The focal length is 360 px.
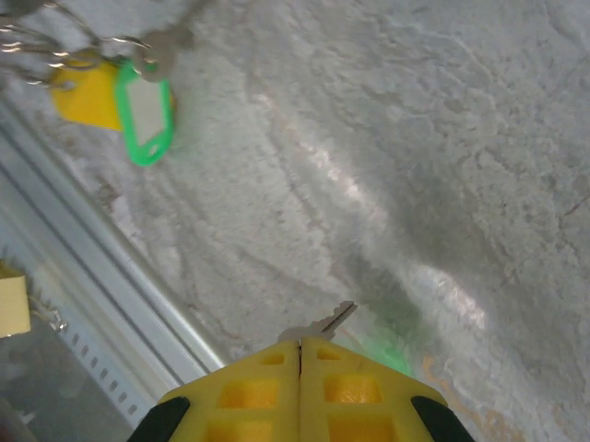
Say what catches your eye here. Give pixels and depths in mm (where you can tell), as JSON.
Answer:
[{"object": "metal rail", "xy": [110, 277], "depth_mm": 213}, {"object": "silver key", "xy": [319, 324]}]

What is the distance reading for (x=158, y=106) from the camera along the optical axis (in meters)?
0.138

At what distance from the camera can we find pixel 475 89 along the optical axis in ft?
0.312

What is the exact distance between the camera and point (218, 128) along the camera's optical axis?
14.0 cm

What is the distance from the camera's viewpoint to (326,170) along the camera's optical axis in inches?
4.85

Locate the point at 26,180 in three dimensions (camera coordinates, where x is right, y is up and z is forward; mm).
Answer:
(-171, 26, 226)

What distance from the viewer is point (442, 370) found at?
0.412 ft

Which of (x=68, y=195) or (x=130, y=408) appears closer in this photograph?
(x=68, y=195)

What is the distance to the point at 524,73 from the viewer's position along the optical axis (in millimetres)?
89

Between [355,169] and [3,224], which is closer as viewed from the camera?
[355,169]

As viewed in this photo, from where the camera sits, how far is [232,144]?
13.9 centimetres

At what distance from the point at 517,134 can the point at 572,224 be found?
0.028 metres

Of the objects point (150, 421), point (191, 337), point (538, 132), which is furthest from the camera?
point (191, 337)

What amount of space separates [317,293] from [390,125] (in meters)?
0.069

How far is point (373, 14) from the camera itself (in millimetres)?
101

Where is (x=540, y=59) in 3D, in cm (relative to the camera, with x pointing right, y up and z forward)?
(5.9, 4.0, 8.7)

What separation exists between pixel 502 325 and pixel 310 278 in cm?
6.7

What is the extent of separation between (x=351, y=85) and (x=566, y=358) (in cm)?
10.4
